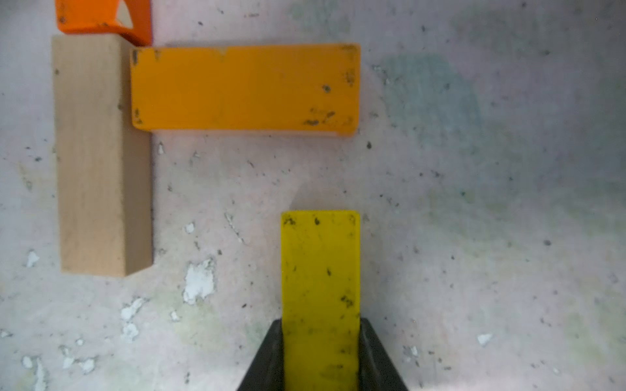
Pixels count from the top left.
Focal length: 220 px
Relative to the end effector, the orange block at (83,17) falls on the left.
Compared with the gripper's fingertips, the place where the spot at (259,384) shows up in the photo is lower.
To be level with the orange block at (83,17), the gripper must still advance 4 cm.
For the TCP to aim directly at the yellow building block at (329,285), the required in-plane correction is 0 cm to the right and 3 cm up.
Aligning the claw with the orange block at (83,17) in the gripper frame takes 9 cm to the left and 11 cm up.
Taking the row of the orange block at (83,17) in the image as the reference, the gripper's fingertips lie below it.
